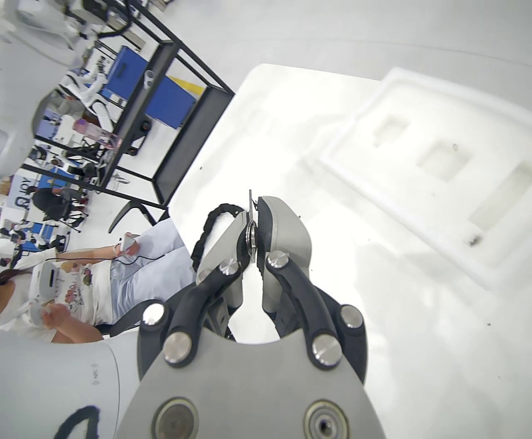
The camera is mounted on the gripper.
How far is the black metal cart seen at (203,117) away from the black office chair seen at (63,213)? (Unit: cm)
395.3 cm

